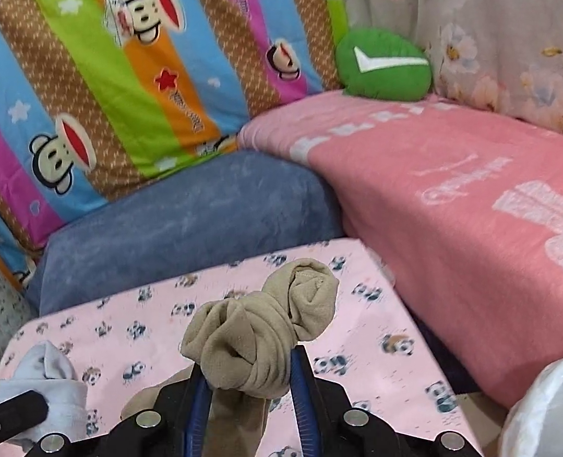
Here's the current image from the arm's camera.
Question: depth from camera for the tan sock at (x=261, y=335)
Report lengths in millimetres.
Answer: 108 mm

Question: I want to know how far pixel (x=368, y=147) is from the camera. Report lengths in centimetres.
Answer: 67.3 cm

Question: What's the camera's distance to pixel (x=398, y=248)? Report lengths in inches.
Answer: 21.9 in

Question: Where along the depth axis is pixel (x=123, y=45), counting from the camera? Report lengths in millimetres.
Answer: 695 mm

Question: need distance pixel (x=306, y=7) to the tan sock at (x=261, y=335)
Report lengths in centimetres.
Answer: 116.9 cm

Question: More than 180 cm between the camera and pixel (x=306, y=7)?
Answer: No

